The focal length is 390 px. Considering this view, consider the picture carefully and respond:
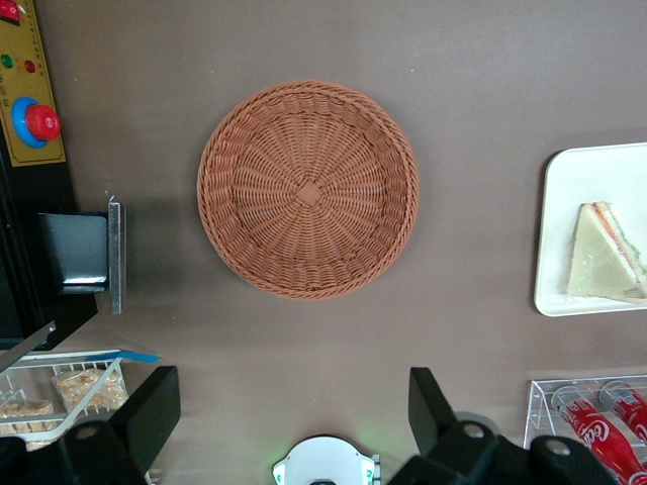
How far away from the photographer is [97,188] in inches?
22.29

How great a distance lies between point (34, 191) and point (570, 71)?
2.319 ft

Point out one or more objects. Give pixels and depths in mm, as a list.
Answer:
- red stop button (41,121): 462 mm
- tray (576,202): 577 mm
- basket (308,190): 558 mm
- sandwich (607,255): 553 mm
- bottles (595,424): 605 mm

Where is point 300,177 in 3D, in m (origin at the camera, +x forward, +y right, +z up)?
(0.552, -0.036, 0.099)

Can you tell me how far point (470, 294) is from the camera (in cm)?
62.8

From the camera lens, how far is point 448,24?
503mm

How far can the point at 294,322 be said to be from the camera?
2.103 feet

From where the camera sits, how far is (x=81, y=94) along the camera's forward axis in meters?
0.53

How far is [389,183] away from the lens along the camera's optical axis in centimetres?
54.4

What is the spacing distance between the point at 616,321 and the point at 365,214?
0.46 metres

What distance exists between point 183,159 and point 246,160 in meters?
0.09

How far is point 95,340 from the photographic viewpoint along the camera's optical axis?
2.123 ft

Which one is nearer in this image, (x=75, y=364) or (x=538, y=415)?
(x=75, y=364)

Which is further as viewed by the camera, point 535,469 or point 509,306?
point 509,306

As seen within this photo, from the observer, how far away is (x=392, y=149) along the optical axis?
1.666 ft

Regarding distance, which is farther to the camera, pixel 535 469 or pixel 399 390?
pixel 399 390

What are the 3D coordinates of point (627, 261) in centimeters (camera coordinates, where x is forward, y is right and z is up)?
(52.6, 40.7, -1.8)

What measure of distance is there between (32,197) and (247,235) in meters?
0.27
